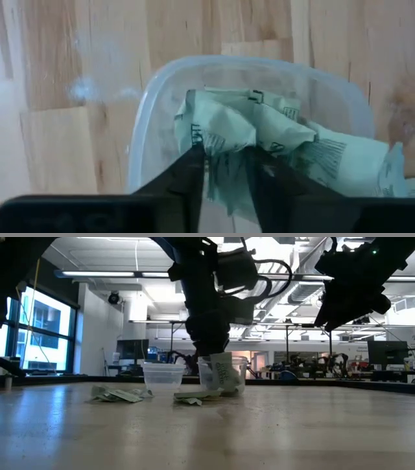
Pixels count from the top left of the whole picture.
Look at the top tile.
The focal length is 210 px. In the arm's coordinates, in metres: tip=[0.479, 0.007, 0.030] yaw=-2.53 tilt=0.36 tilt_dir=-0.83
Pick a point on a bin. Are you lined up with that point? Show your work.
Bin: at (149, 103)
Spot straight below the gripper: (228, 154)
Error right in the picture ~ -0.048 m
Error up in the picture ~ 0.029 m
Picture right, in the arm's axes = (cos(yaw), sin(yaw)) = (cos(-2.53), sin(-2.53)) = (-0.819, -0.574)
Picture up, in the arm's axes = (-sin(yaw), cos(yaw)) = (0.574, -0.819)
Move = error right * picture right + error up * picture up = -0.048 * (-0.819, -0.574) + 0.029 * (0.574, -0.819) = (0.056, 0.004) m
New position = tip + move = (0.479, 0.007) + (0.056, 0.004) = (0.535, 0.011) m
Length of the move = sqrt(0.056**2 + 0.004**2) = 0.056 m
Lined up (within 0.02 m)? 0.056 >= 0.02, so no
